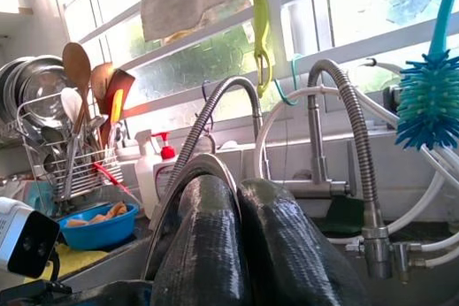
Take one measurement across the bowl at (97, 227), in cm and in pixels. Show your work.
Actual size ~ 13.9 cm
Edge pixels: (64, 238), (135, 216)
Apparent size = sqrt((135 - 64)**2 + (238 - 216)**2) = 74 px
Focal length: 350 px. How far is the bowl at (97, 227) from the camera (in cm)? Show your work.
Distance from the camera = focal length * actual size / apparent size = 350 * 13.9 / 74 = 65.7 cm
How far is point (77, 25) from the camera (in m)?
0.959
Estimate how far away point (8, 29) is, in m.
1.080
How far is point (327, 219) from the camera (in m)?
0.521
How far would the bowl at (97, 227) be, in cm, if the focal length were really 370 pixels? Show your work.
Distance from the camera = focal length * actual size / apparent size = 370 * 13.9 / 74 = 69.5 cm
